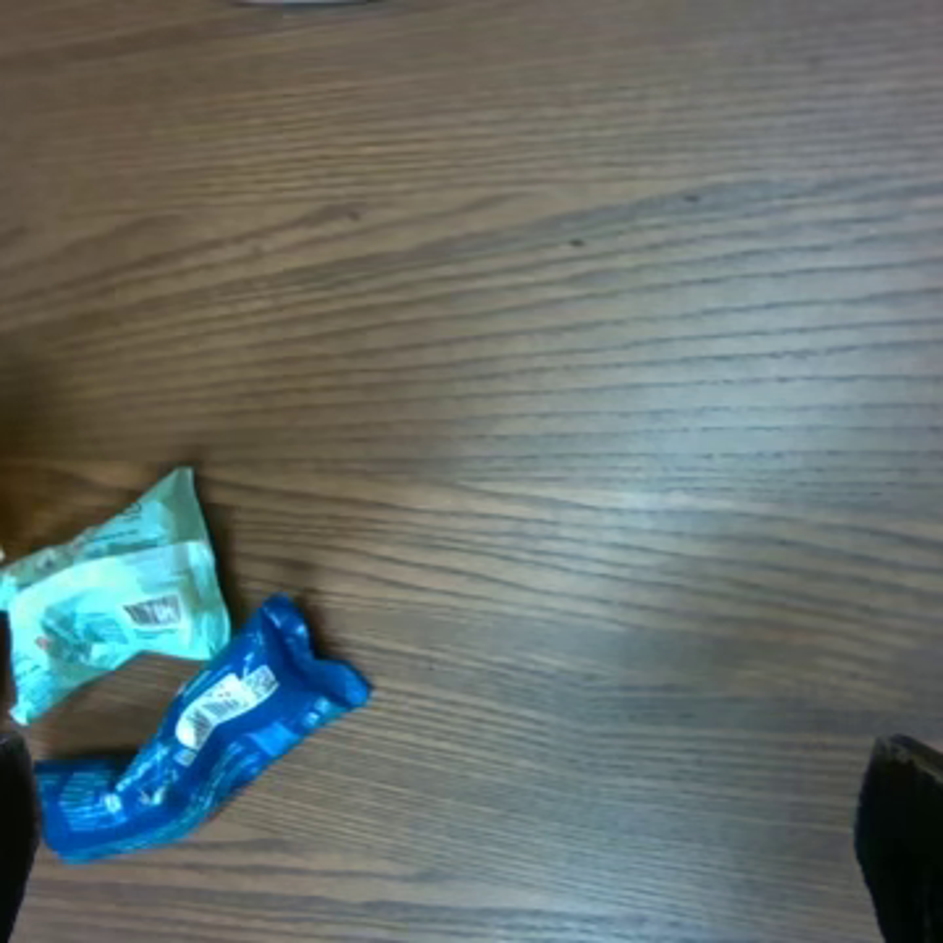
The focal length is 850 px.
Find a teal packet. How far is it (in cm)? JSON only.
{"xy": [111, 598], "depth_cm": 37.2}
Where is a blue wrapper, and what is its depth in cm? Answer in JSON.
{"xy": [121, 808], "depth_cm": 35.0}
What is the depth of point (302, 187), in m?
0.38
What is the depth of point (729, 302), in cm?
32.2
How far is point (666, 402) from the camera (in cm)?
32.9
